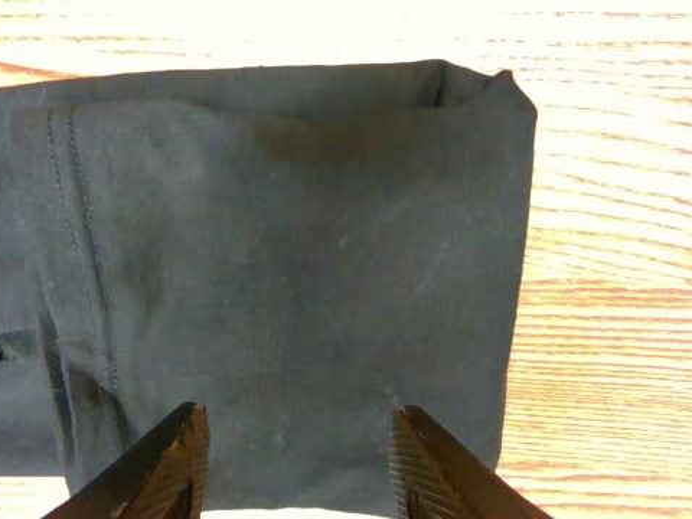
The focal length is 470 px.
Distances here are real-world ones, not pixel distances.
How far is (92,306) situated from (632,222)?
0.750ft

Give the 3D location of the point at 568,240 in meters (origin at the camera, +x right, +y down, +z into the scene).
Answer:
(0.089, -0.008, 0.199)

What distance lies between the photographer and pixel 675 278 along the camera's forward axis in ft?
0.67

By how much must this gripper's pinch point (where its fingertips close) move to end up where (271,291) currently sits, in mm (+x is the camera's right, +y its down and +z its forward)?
(-22, -21, 104)

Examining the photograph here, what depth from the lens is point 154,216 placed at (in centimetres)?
18.7

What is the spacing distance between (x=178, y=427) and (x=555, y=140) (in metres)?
0.17

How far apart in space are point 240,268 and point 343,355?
59 mm

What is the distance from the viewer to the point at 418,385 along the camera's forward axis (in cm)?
21.1

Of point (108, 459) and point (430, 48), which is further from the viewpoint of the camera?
point (108, 459)

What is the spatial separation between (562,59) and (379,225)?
0.295 ft

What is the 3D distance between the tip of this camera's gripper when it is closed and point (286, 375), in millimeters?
117

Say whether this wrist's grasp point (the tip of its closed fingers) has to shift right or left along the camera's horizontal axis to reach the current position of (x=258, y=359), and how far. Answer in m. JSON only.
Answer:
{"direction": "left", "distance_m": 0.029}

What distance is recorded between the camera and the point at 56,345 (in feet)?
0.67

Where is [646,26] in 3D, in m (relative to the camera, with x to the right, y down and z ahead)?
(0.107, -0.083, 0.178)

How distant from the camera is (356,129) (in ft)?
0.59

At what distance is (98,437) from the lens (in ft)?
0.71

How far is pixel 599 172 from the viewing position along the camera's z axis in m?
0.19

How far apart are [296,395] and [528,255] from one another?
0.382 ft

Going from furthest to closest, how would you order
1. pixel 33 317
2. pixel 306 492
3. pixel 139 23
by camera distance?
pixel 306 492
pixel 33 317
pixel 139 23

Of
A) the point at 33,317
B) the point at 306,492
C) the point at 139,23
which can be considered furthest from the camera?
the point at 306,492

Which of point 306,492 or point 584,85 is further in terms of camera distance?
point 306,492

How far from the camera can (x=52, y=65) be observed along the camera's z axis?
173 millimetres

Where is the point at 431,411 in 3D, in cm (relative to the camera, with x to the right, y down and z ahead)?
(3.8, 6.9, 21.6)

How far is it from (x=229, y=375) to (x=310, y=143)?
10.9cm

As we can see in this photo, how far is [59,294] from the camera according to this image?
0.20 m

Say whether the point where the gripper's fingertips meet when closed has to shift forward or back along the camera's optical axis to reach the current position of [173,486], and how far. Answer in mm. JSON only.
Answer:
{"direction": "back", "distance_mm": 21}
